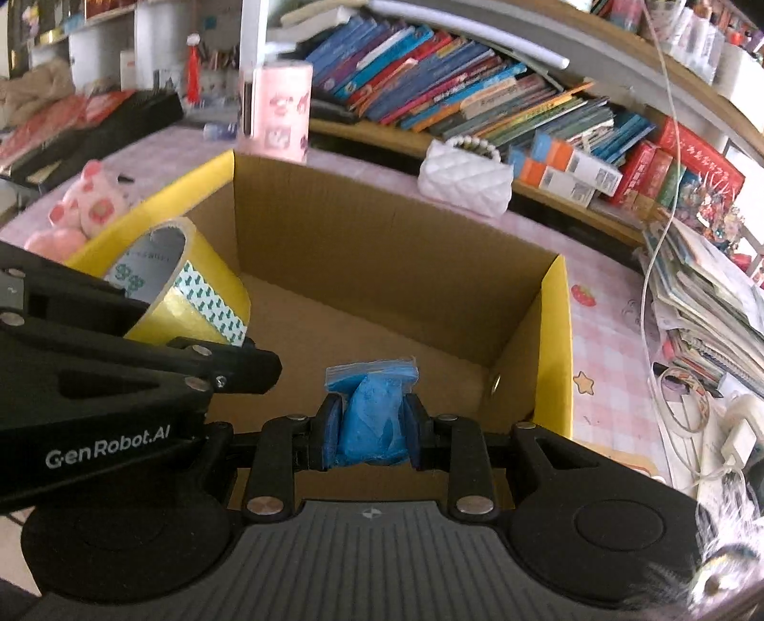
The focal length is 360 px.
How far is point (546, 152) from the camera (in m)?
0.438
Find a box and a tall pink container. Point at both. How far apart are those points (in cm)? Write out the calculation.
Box: at (351, 270), depth ~ 26.1 cm
Tall pink container: at (277, 95), depth ~ 30.9 cm
Offset in the image plane ~ 21.0 cm
Depth offset = 30.9 - 26.1 = 4.8 cm
Distance = sqrt(offset in the image plane**2 + depth offset**2) = sqrt(21.0**2 + 4.8**2) = 21.5 cm
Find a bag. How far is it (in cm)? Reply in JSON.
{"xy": [460, 177], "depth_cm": 42.5}
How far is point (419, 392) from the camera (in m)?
0.256
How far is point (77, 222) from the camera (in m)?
0.268
